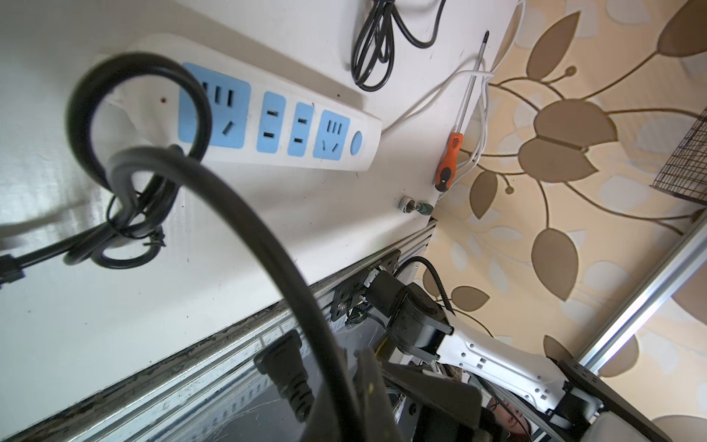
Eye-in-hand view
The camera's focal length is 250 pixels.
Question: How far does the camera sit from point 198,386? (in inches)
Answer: From the lens, point 198,386 is about 9.6 inches away.

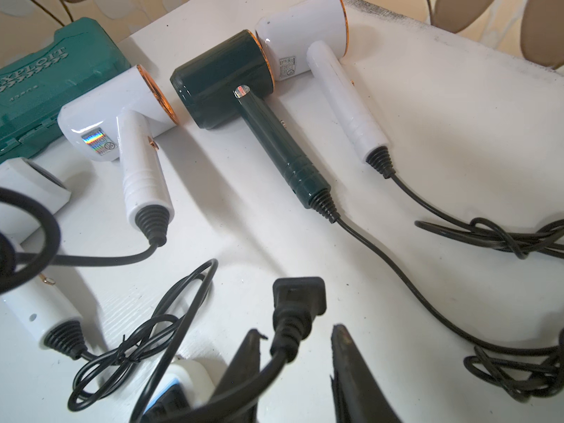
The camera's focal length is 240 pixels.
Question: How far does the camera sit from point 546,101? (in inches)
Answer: From the lens, point 546,101 is about 10.2 inches away.

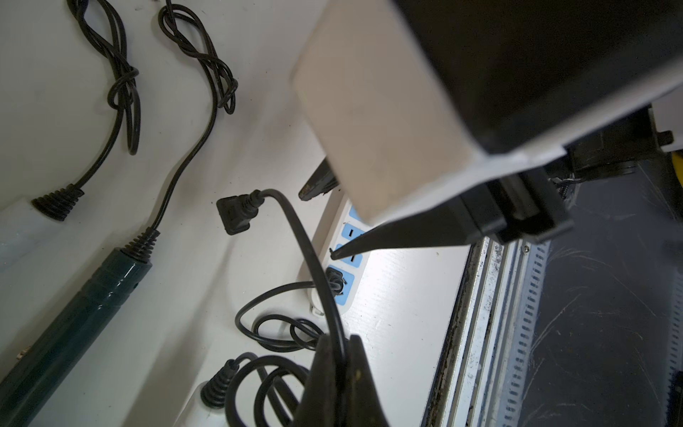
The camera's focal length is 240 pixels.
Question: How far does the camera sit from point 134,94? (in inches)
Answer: From the lens, point 134,94 is about 9.5 inches away.

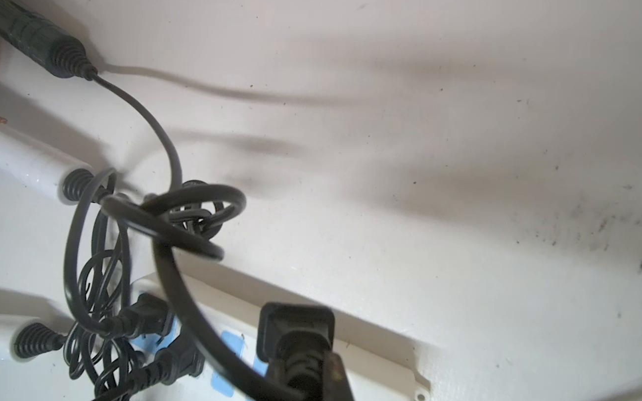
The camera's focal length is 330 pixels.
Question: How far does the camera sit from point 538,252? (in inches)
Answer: From the lens, point 538,252 is about 7.0 inches away.

